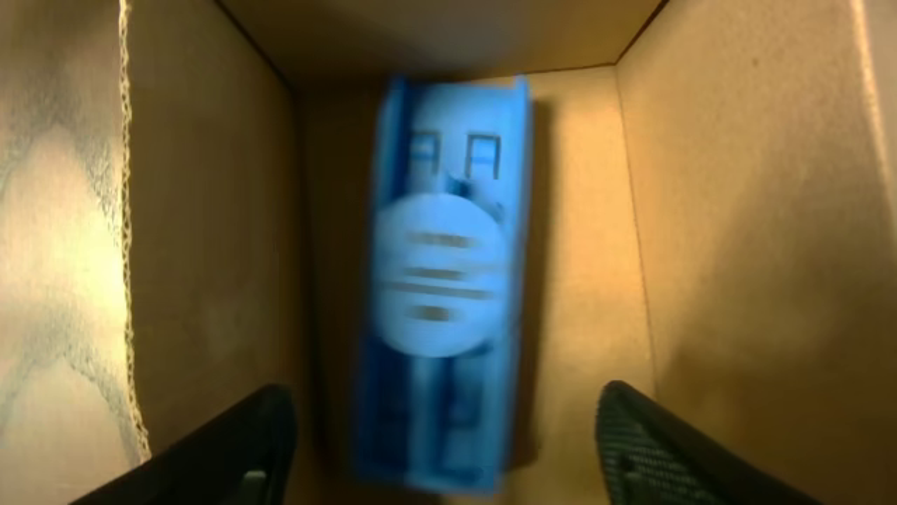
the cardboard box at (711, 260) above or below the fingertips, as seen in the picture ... Above.
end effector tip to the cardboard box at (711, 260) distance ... 4 inches.
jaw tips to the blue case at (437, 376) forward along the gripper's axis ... 2 inches.
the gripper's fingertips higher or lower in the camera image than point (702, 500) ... Higher.
